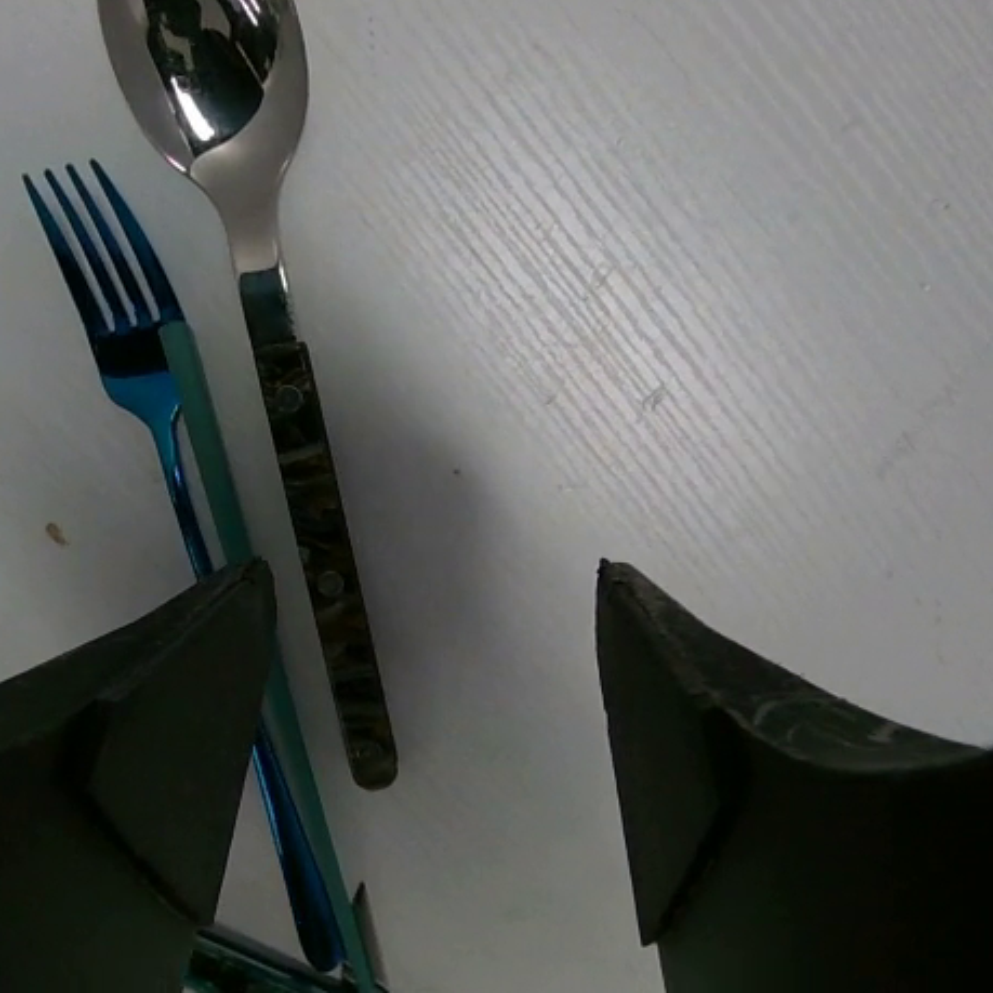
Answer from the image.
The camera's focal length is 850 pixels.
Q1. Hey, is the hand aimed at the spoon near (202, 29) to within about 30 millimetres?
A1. no

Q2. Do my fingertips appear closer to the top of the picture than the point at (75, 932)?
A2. yes

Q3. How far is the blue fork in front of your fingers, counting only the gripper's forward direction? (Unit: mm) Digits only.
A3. 71

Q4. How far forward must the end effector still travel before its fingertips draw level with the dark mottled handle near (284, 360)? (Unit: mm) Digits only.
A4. 64

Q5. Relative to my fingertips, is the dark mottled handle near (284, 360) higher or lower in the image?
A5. higher

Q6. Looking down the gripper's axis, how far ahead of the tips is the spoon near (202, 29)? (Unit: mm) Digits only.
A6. 97

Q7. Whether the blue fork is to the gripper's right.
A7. no

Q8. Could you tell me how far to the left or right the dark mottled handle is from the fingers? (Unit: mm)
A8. 36 left

